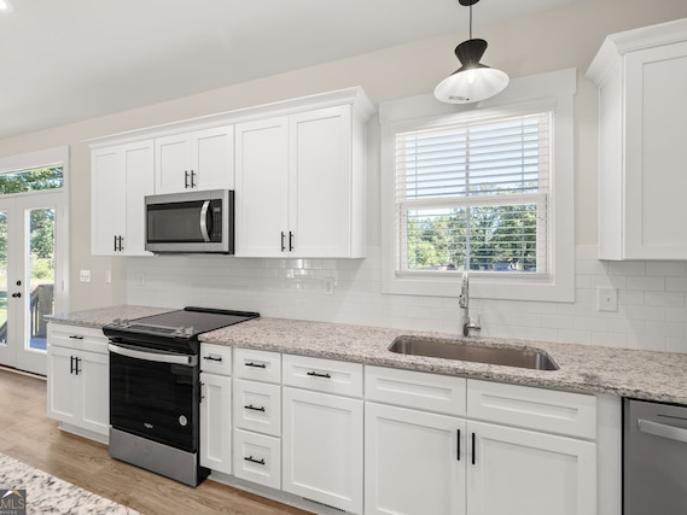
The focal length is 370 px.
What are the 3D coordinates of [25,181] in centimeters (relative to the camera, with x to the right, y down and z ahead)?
(-372, -89, 424)

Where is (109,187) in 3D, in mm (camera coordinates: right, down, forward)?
(-1960, -585, 3042)

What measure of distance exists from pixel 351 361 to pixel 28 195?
451 cm

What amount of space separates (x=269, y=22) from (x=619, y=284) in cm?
249

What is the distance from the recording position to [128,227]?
297 centimetres

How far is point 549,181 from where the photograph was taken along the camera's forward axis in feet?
7.10

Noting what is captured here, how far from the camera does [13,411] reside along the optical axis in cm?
324

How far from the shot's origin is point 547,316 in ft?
7.05

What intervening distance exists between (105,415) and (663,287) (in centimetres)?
355

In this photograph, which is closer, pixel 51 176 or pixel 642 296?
pixel 642 296

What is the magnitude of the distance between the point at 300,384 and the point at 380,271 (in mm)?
933

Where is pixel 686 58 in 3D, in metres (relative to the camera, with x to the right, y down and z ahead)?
(1.48, -0.86, 1.63)

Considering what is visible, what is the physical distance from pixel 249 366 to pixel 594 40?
105 inches

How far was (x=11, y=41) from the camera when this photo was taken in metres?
2.35

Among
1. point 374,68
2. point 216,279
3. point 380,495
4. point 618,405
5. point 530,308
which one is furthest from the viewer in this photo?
point 216,279

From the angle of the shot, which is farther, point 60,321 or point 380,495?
point 60,321

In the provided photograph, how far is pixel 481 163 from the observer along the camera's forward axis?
2.32 m

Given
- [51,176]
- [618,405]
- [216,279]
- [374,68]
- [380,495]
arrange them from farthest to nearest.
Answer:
[51,176], [216,279], [374,68], [380,495], [618,405]

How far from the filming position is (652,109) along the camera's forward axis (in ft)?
5.54

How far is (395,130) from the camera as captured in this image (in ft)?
8.16

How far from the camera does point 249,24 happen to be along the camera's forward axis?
7.32 ft

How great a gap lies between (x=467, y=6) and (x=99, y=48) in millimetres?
2373
